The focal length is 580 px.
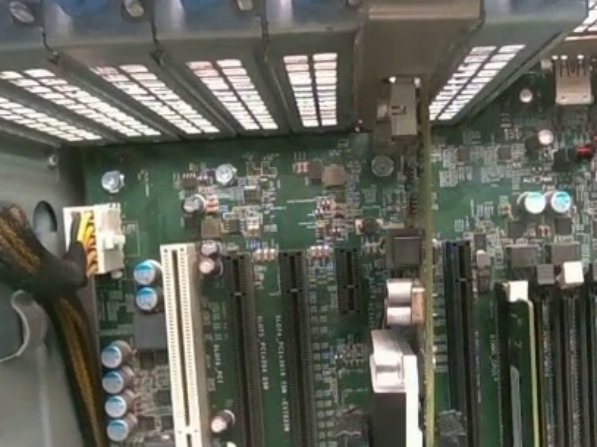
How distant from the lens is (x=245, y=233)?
0.723 ft

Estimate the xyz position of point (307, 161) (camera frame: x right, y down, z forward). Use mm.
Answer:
(4, -23, 219)

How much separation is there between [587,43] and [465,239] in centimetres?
7.8

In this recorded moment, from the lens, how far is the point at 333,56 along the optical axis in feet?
0.418

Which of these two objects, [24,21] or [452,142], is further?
[452,142]

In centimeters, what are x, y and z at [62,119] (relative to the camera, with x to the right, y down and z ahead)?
(-6.8, -3.0, 17.7)

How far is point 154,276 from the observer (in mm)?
216

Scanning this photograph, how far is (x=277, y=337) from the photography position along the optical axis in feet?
0.717

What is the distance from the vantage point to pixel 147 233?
0.731 feet

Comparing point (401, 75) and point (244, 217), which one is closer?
point (401, 75)

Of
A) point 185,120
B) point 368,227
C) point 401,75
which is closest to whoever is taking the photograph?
point 401,75

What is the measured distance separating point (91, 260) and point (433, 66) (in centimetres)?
12.7

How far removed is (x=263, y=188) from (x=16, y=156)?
0.265ft

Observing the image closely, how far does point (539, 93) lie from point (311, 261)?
0.106 meters

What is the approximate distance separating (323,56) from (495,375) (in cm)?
14.4

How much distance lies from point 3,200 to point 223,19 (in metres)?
0.110

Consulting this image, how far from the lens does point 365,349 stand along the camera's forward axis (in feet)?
0.709

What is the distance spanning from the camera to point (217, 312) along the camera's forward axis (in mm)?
220

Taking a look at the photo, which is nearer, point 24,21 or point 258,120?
point 24,21

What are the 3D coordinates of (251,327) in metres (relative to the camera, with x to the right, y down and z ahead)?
(-0.017, 0.039, 0.218)

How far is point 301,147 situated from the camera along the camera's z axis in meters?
0.220

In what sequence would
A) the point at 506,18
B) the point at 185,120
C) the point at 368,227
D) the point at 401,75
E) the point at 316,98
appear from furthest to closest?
the point at 368,227
the point at 185,120
the point at 316,98
the point at 401,75
the point at 506,18

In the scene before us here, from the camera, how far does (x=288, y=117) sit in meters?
0.189
